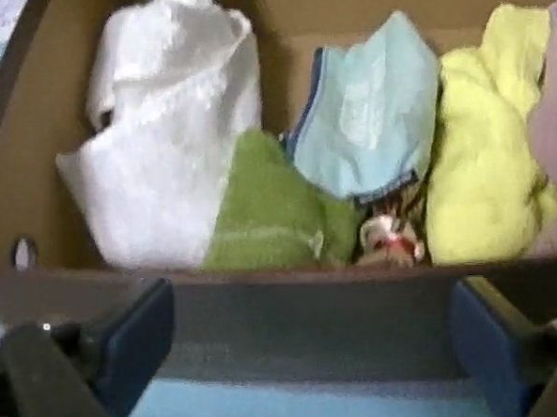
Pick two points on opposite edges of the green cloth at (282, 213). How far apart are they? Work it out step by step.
Physical span ≈ 5.9 cm
Edges: (223, 197), (358, 234)
Span in pixels = √((358 - 223)² + (234 - 197)²) = 140 px
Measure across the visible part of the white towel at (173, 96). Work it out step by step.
Physical span ≈ 8.6 cm
Edges: (93, 69), (258, 126)
Span in pixels = √((258 - 93)² + (126 - 69)²) = 175 px
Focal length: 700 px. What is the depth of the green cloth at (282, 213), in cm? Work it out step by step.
Depth = focal length × physical span / span in pixels = 700 × 5.9 / 140 = 29.5 cm
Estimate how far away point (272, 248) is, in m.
0.276
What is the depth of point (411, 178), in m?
0.289
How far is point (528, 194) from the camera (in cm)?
28.7
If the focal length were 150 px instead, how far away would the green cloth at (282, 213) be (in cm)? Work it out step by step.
Depth = focal length × physical span / span in pixels = 150 × 5.9 / 140 = 6.3 cm
